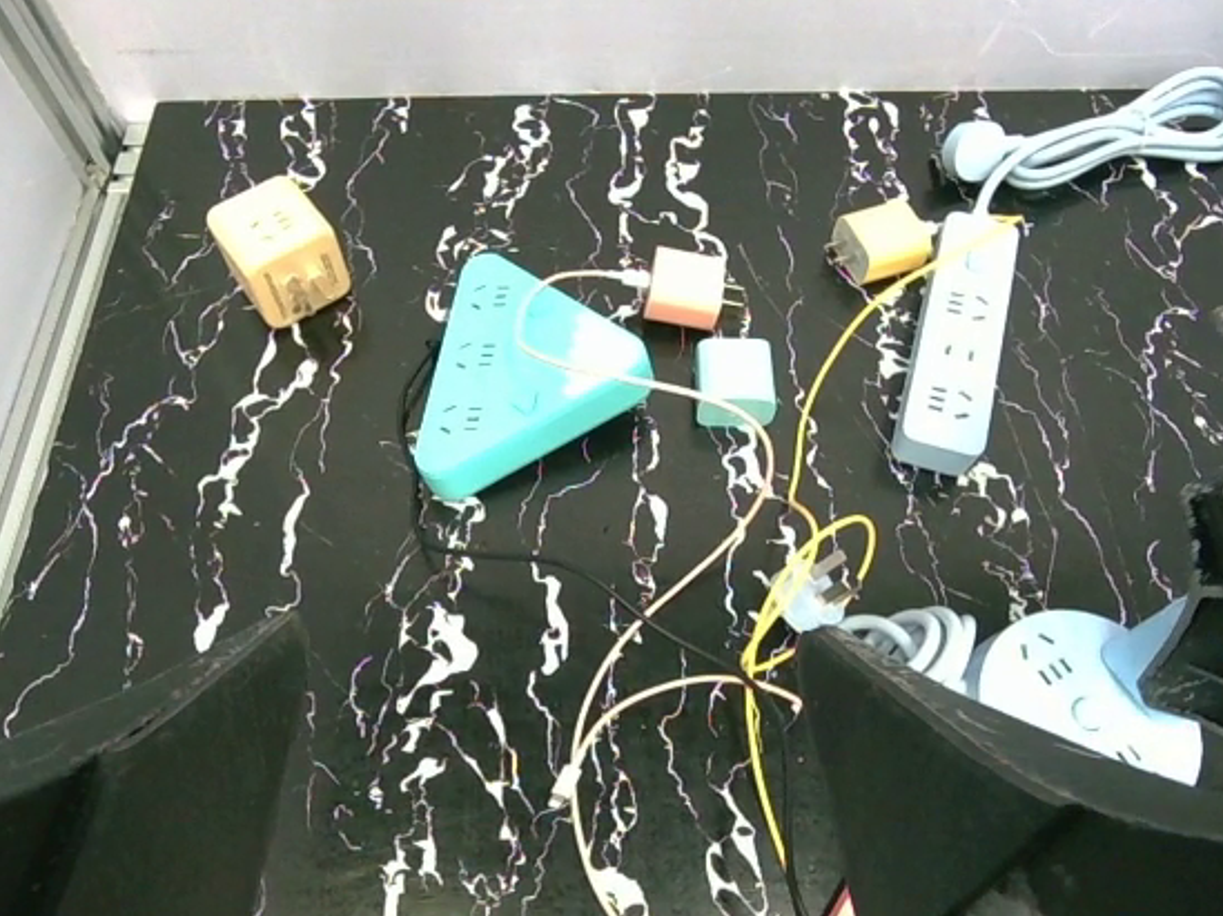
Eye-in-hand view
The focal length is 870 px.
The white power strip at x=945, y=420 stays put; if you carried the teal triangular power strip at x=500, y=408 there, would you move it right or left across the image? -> right
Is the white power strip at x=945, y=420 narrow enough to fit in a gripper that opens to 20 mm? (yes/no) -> no
